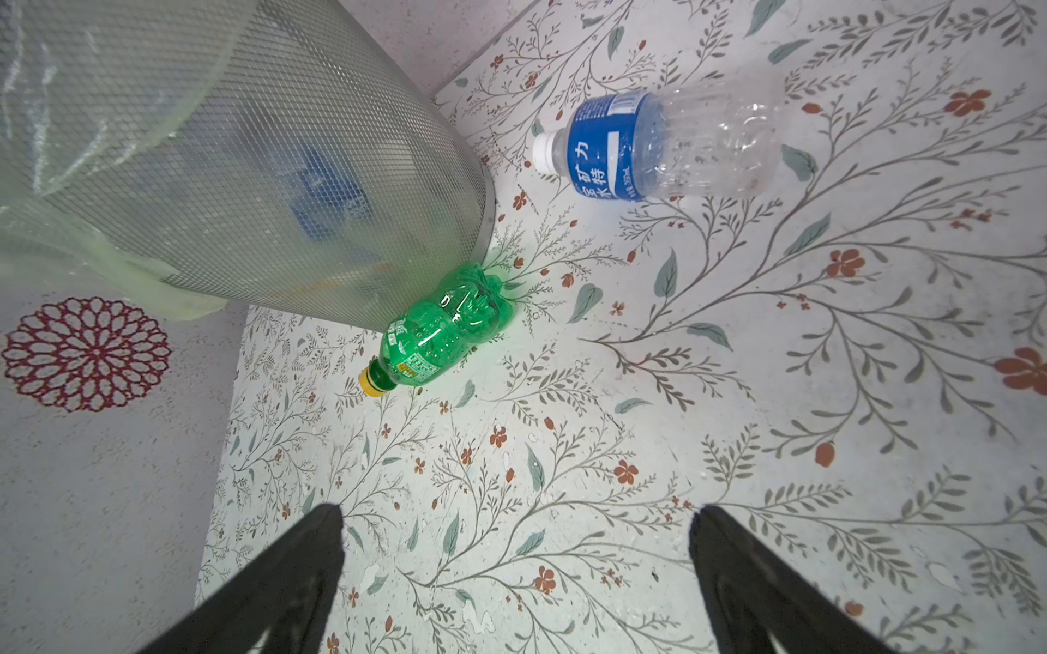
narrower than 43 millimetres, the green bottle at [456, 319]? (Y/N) N
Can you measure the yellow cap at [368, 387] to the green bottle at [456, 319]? approx. 122 millimetres
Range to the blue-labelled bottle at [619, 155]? approx. 231 millimetres
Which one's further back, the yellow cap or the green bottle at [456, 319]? the yellow cap
